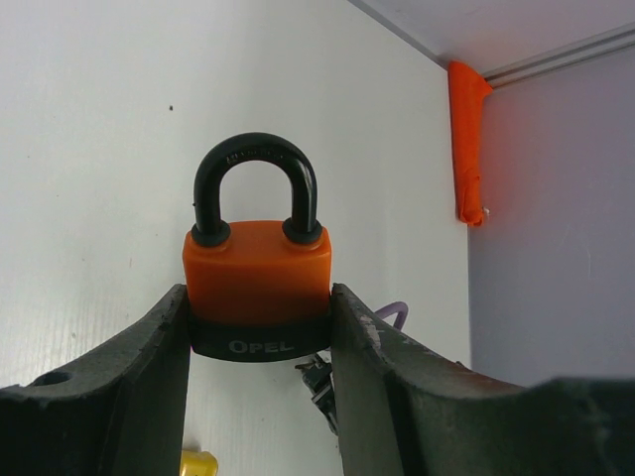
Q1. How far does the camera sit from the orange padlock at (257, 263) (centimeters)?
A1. I'd say 11.8 cm.

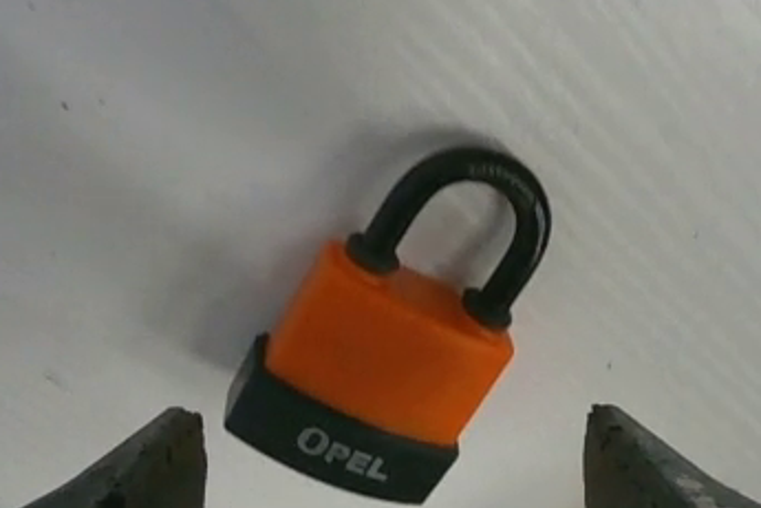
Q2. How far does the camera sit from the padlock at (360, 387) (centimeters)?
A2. I'd say 18.2 cm.

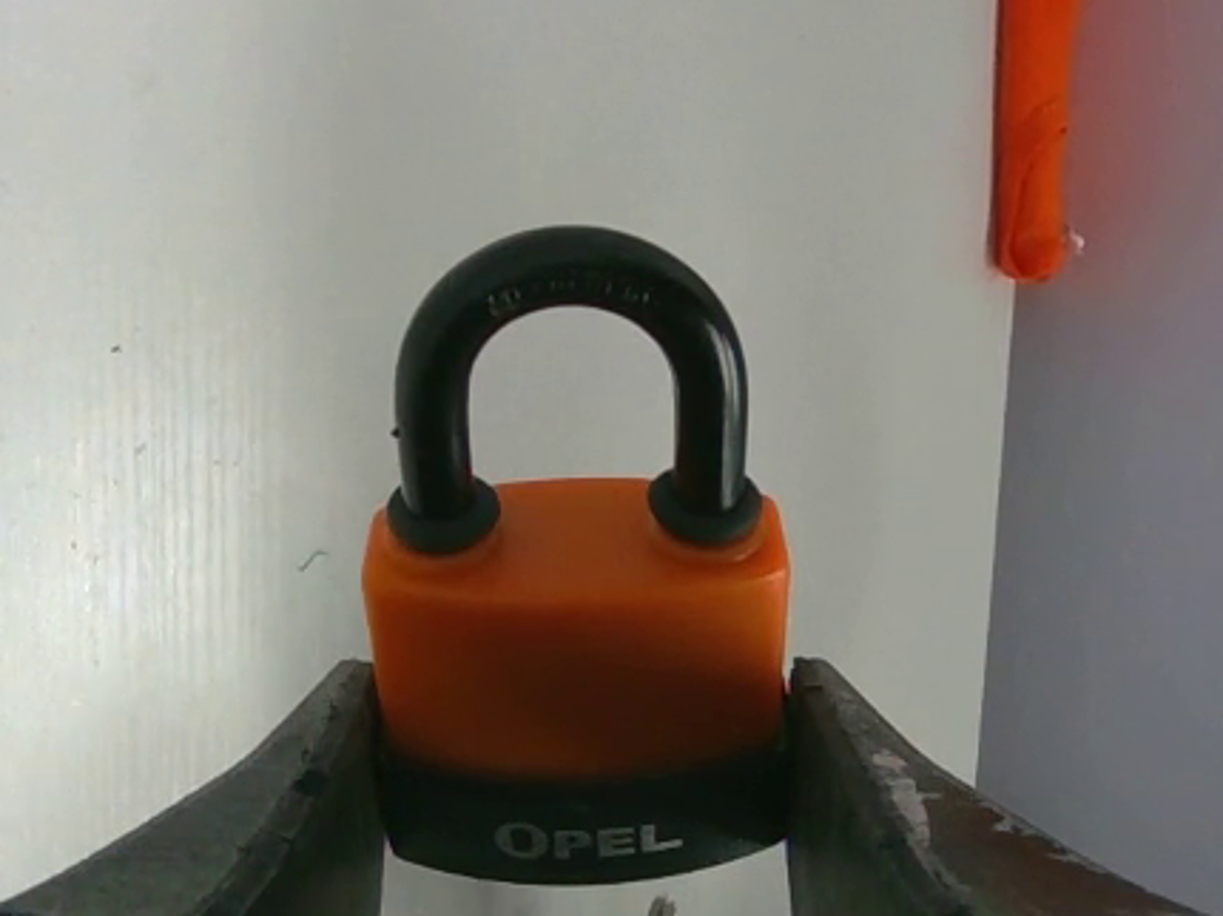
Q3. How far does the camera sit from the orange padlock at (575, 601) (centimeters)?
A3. I'd say 11.8 cm.

